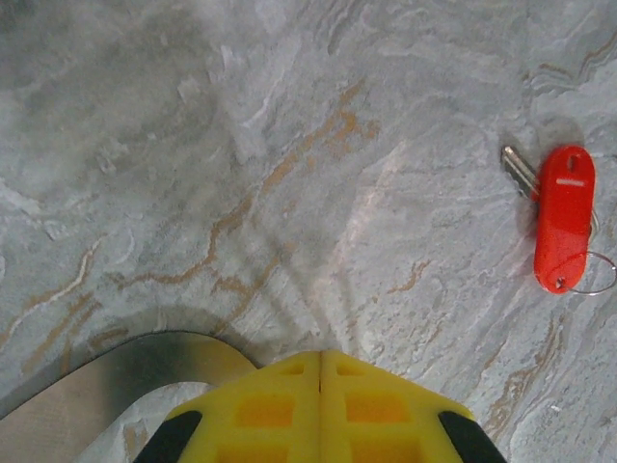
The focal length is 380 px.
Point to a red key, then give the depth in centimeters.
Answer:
(562, 218), 12.1 centimeters

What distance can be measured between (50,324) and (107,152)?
41 mm

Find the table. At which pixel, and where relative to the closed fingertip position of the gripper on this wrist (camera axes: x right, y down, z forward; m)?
(289, 145), offset (-0.007, -0.057, 0.002)

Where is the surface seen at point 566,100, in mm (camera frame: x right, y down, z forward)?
(81, -42, 120)

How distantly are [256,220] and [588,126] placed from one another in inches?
4.52

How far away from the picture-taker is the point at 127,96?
0.267 ft

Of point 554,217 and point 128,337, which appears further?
point 554,217

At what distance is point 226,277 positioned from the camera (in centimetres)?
9.5

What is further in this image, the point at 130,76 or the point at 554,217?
the point at 554,217

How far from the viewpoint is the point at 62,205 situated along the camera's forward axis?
8.1 centimetres

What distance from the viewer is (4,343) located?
0.082 meters

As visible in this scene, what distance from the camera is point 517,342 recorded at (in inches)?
5.22

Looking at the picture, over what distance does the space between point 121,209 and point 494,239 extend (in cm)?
10.7

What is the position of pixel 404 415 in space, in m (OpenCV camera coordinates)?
(0.016, 0.032, 0.065)

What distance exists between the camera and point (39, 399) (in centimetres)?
8.6

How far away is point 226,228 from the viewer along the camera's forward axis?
9.3 centimetres

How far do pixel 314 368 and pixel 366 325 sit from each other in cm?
3.6

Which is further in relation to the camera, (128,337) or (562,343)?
(562,343)

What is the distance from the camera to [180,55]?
3.28 inches
